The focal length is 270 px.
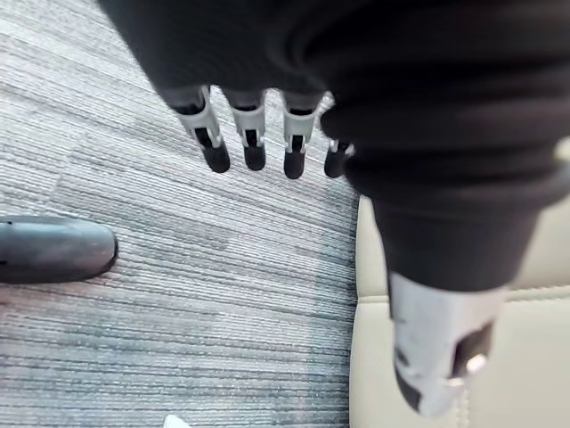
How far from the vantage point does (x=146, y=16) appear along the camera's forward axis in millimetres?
57

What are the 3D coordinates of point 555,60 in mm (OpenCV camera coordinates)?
(38, -23, 37)

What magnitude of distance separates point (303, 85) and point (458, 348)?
0.08 metres

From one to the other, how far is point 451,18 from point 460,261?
4.1 cm

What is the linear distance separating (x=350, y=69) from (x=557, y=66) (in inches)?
1.21

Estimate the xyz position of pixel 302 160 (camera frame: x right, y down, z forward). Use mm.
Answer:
(7, -42, 180)

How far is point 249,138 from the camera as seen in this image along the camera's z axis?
0.16 metres

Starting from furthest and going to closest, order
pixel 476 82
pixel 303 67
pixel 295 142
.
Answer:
pixel 295 142, pixel 303 67, pixel 476 82

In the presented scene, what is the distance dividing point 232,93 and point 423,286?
0.291ft

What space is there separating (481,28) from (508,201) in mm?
27

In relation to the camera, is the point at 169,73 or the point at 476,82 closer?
the point at 476,82

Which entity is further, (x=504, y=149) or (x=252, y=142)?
(x=252, y=142)

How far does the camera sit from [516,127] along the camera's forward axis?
0.04m

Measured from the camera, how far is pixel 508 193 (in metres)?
0.05

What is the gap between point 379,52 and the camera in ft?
0.15

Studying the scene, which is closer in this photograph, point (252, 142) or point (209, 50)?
point (209, 50)

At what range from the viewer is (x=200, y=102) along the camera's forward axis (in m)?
0.11

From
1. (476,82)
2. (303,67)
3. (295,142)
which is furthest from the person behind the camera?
(295,142)

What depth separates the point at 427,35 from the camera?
0.04 meters

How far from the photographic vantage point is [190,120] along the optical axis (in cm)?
12.3

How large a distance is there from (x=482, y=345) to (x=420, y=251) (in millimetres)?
30

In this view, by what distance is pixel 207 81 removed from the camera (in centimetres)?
7.6

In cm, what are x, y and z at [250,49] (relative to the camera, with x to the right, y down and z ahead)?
(-0.9, -3.9, 6.1)
